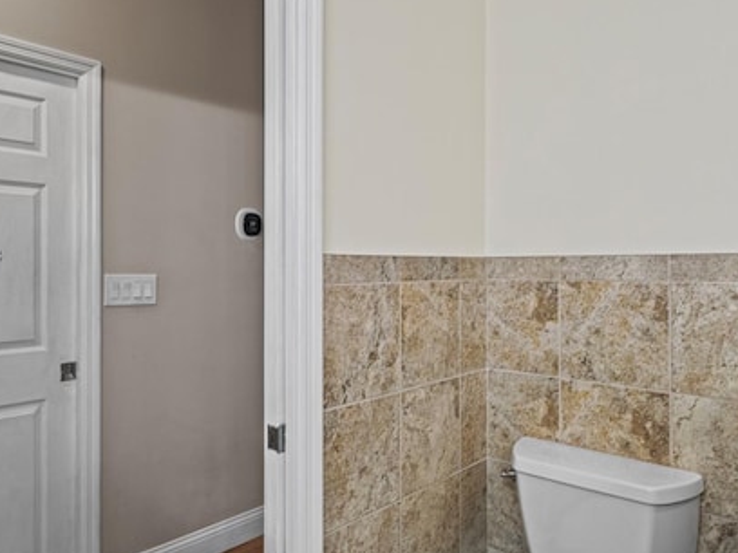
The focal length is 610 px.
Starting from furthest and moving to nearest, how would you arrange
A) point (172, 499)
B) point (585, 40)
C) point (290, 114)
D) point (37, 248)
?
1. point (172, 499)
2. point (37, 248)
3. point (585, 40)
4. point (290, 114)

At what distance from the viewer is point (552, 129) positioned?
182 cm

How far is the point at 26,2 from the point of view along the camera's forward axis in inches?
77.3

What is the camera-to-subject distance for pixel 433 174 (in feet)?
5.72

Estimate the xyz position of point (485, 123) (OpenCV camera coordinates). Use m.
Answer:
(0.37, -0.49, 1.96)

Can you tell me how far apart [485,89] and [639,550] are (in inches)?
53.7

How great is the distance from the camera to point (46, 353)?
6.92 feet

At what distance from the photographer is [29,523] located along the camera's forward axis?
2093 millimetres

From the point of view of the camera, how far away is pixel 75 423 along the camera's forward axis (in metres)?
2.16

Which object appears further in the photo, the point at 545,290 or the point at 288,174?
the point at 545,290

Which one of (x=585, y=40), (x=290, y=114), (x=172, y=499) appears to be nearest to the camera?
(x=290, y=114)

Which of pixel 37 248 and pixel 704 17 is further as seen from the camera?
pixel 37 248

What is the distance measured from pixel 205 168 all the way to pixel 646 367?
1.81 m

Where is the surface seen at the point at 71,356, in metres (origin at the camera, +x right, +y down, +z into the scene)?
(-1.07, 0.29, 2.16)

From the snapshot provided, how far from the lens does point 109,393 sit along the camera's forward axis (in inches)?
87.6

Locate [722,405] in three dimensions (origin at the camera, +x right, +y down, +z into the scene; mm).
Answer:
(875, 319, 1550)

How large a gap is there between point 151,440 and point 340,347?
1281 mm

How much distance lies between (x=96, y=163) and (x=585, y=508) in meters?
1.90

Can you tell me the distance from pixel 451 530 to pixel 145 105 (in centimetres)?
186

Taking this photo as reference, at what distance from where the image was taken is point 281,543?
1.40 metres

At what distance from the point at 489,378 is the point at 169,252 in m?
1.32

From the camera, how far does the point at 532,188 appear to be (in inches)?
73.6

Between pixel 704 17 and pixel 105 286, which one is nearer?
pixel 704 17
